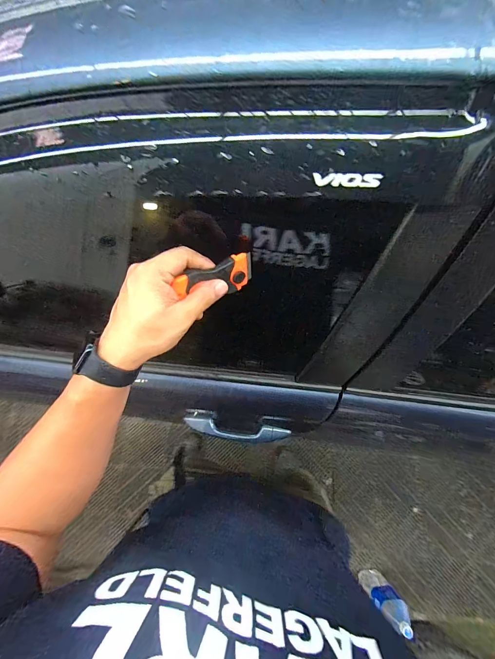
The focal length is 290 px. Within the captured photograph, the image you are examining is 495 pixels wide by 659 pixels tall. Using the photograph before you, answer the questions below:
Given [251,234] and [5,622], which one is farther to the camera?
[251,234]

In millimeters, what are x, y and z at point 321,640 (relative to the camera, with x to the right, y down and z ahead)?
(59, 247, 229)

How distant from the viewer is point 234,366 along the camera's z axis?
2.229ft

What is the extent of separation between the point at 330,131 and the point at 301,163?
31 millimetres

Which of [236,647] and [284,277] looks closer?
[236,647]

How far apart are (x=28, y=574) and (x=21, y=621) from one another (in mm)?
32

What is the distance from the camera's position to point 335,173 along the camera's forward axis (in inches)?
9.74

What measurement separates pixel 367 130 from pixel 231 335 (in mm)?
488

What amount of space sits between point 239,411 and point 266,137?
0.58m

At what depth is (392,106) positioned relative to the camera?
0.743 ft

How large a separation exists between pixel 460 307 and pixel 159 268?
339 mm

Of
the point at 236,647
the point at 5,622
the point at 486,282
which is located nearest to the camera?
the point at 236,647

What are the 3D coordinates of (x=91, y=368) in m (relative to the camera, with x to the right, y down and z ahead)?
(-0.147, 0.037, 0.273)

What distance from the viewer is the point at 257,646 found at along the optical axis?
0.21 metres

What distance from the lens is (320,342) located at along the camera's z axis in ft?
2.18

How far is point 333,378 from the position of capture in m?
0.64

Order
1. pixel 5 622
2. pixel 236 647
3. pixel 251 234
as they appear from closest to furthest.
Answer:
1. pixel 236 647
2. pixel 5 622
3. pixel 251 234

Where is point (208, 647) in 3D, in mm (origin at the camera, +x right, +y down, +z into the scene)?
(-27, 218, 197)

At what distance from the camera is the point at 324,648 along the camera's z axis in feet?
0.73

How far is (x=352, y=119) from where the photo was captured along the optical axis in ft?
0.77

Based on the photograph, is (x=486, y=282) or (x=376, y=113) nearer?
(x=376, y=113)

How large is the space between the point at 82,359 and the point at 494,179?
0.40m

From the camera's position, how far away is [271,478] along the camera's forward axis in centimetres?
69.5
